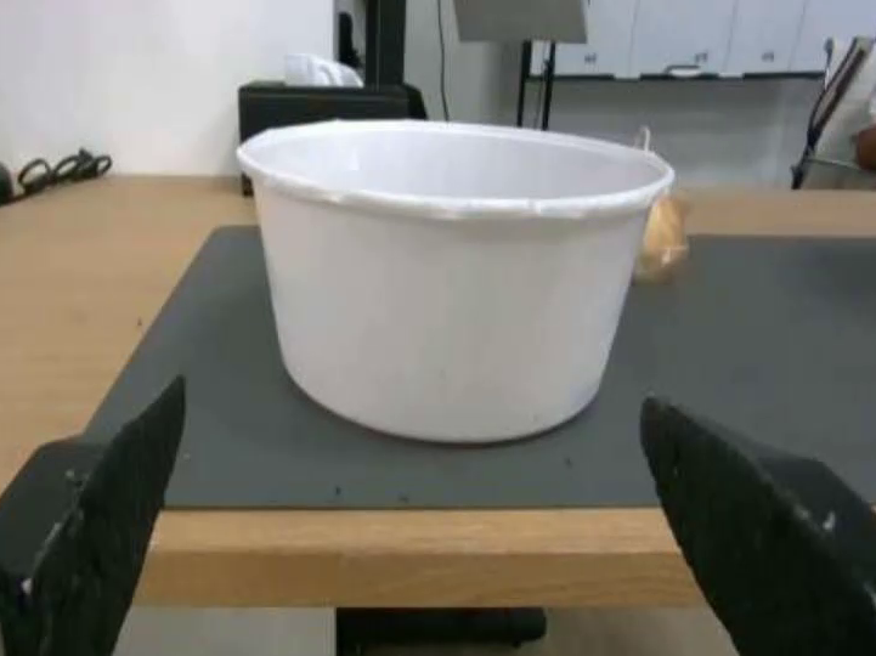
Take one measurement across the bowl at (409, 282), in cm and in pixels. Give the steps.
Real span ~ 17.9 cm
Opposite edges: (269, 282), (631, 282)
Span in the image = 631 - 269 = 362 px
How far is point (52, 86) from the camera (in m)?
0.796
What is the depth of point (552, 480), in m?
0.271
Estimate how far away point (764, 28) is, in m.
2.636
